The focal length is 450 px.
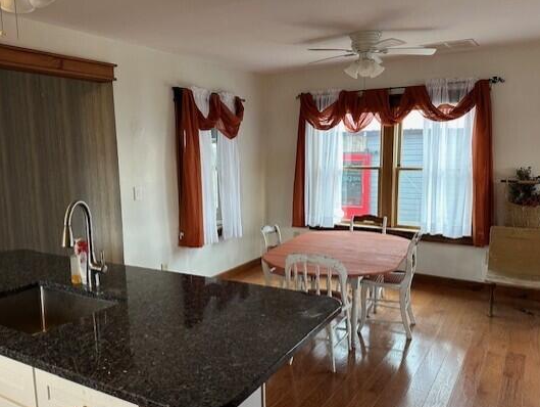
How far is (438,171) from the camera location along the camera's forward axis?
4614 millimetres

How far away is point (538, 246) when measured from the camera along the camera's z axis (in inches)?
159

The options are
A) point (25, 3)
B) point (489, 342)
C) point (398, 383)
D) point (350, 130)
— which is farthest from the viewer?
point (350, 130)

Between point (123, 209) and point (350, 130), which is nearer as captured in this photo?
point (123, 209)

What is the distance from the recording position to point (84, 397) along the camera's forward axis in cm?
121

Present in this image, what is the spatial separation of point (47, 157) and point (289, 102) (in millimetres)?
2787

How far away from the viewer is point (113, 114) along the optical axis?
3.73m

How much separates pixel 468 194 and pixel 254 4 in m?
2.91

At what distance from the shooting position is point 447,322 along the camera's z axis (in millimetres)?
3869

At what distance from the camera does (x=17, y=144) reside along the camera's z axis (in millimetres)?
4347

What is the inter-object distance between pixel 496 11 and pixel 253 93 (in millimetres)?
2918

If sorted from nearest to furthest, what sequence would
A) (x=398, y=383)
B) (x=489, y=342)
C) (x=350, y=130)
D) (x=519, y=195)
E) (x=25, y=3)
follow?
(x=25, y=3) → (x=398, y=383) → (x=489, y=342) → (x=519, y=195) → (x=350, y=130)

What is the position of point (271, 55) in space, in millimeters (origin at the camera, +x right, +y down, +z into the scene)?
(8, -1433, 4394)

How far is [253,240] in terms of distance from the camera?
225 inches

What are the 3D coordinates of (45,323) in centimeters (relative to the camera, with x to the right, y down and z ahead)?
(-99, 53, 195)

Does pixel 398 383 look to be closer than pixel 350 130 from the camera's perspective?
Yes

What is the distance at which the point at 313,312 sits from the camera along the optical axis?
5.27 feet

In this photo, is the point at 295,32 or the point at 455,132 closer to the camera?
the point at 295,32

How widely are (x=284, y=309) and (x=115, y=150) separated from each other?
104 inches

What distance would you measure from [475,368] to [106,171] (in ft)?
10.5

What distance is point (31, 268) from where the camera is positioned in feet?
7.15

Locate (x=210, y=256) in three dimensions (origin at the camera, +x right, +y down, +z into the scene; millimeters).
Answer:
(-651, 578, 4916)

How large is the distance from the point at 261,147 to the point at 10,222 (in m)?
2.93
